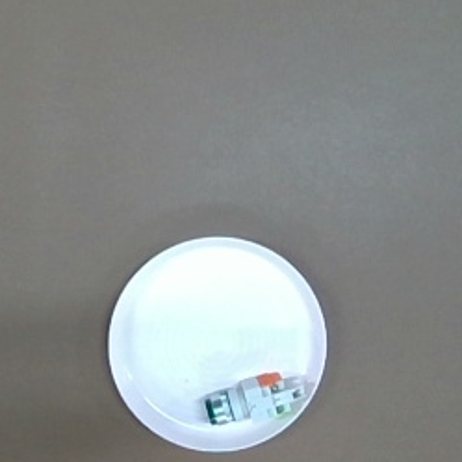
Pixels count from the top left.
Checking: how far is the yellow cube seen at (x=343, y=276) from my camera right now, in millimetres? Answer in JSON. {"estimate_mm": null}
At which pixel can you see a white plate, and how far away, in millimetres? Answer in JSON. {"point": [182, 342], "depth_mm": 622}
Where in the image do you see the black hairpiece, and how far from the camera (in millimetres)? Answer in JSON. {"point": null, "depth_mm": null}
